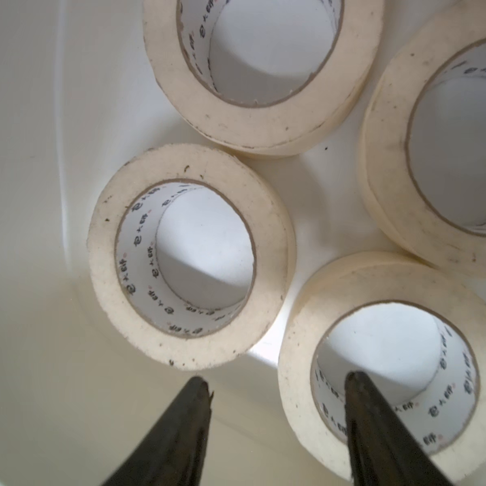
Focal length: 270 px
My fingers need to get to the cream masking-tape roll seen at column 457, row 412. Left or right, up or down, forward or back, by how much each?
A. 9.9 cm to the left, then 5.4 cm down, then 3.0 cm forward B. 9.9 cm to the left, then 5.4 cm up, then 3.0 cm forward C. 9.9 cm to the right, then 5.4 cm up, then 3.0 cm forward D. 9.9 cm to the right, then 5.4 cm down, then 3.0 cm forward
=> D. 9.9 cm to the right, then 5.4 cm down, then 3.0 cm forward
